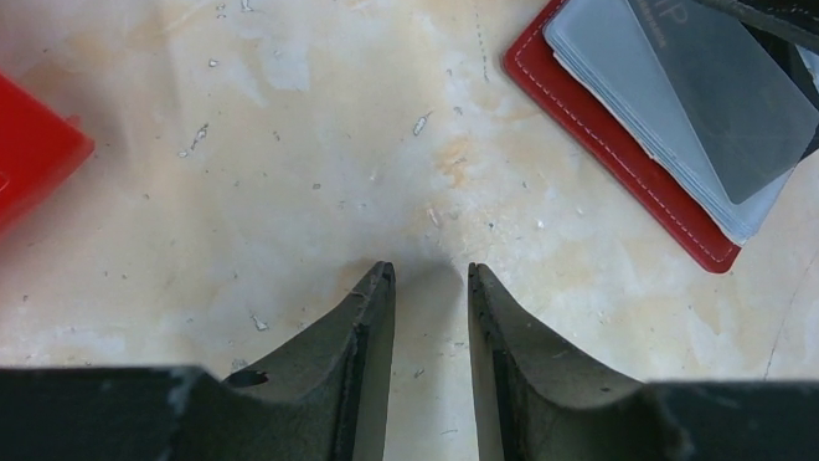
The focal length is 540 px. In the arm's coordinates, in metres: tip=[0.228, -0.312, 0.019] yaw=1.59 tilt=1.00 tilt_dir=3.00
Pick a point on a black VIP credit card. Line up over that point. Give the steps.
Black VIP credit card: at (747, 117)
Going straight down, the gripper lands at: (422, 276)
Error right in the picture ≈ 0.106 m
Error up in the picture ≈ 0.051 m
Picture right, in the arm's axes = (cos(yaw), sin(yaw)) = (cos(1.59), sin(1.59)) = (-0.019, 1.000)
Picture up, in the arm's axes = (-sin(yaw), cos(yaw)) = (-1.000, -0.019)
Move = error right × picture right + error up × picture up = 0.106 × (-0.019, 1.000) + 0.051 × (-1.000, -0.019) = (-0.053, 0.105) m
New position = tip + move = (0.228, -0.312) + (-0.053, 0.105) = (0.175, -0.207) m
Length of the move = √((-0.053)² + 0.105²) = 0.118 m
Already lined up (within 0.02 m)? 0.118 ≥ 0.02, so no
